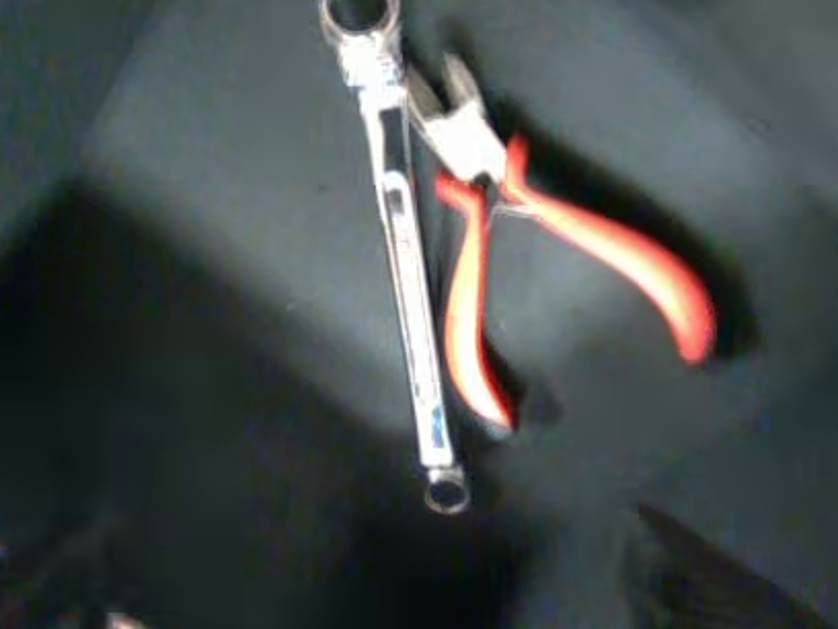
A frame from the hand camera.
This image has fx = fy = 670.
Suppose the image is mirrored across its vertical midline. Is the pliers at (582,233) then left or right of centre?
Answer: left
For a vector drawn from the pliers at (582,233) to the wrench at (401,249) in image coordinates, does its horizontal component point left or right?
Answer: left
